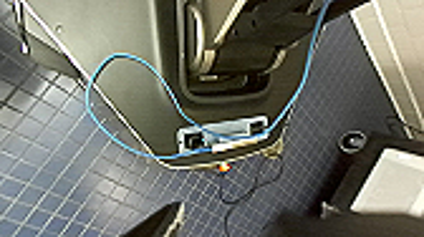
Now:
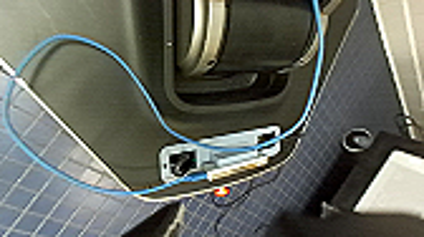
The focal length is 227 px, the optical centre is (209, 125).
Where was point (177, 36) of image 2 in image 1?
[187, 47]
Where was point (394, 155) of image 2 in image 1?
[386, 152]
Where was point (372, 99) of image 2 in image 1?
[364, 104]
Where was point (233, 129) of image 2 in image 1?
[230, 117]
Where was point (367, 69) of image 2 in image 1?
[355, 76]
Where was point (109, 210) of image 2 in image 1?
[131, 202]
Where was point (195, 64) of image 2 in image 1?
[200, 66]
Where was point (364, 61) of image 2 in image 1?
[352, 70]
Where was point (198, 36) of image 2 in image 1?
[201, 47]
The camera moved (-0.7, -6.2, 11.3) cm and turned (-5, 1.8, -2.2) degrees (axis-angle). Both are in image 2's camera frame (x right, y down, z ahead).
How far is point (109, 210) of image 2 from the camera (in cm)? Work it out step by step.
Match in image 1: (131, 202)
Lens distortion: small
Without the rotation = (131, 202) rotated by (5, -1.8, 2.2) degrees = (122, 178)
Disparity in y = 178 - 210 = -32 px
Pixels from centre = 178 - 125 = 53 px
Depth = (focal length · move down - pixels from centre · move ahead) / disparity = (227 · (-6.2) - 53 · 11.3) / (-32) = (-1407.4 - 598.9) / (-32) = -2006.3 / (-32) = 62.7 cm
